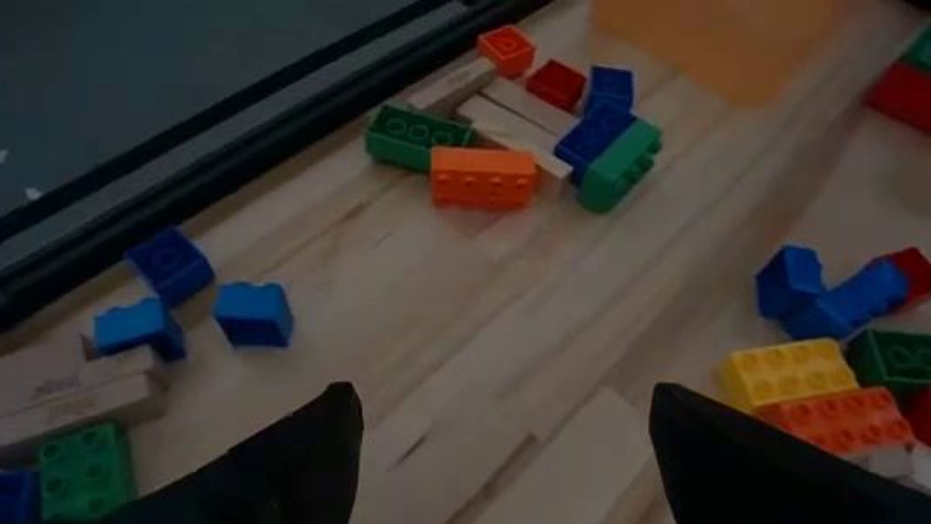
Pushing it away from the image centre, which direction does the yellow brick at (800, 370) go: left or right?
right
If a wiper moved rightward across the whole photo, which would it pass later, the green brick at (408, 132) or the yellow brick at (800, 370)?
the yellow brick
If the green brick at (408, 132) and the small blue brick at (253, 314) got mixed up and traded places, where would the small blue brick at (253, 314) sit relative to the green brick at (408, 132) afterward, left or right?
right
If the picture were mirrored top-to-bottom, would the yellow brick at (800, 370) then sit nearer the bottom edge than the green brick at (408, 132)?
no
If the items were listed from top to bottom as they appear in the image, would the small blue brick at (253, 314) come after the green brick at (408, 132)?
yes
